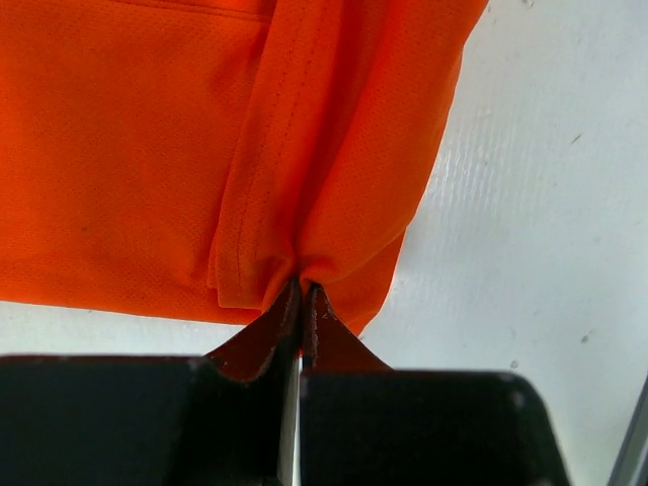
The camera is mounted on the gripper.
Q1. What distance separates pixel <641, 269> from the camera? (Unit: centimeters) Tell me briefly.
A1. From the viewpoint of this photo, pixel <641, 269> is 19 cm away.

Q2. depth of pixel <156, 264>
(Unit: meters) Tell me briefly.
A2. The camera is separated from pixel <156, 264> by 0.15 m.

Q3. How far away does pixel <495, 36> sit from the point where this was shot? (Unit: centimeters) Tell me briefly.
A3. Along the camera's viewing axis, pixel <495, 36> is 15 cm out.

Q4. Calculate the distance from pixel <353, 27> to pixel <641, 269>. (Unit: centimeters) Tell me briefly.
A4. Straight-line distance, pixel <353, 27> to pixel <641, 269>: 18 cm.

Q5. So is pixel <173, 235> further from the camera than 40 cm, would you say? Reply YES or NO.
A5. NO

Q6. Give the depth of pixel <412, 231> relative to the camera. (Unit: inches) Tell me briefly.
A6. The camera is separated from pixel <412, 231> by 7 in.

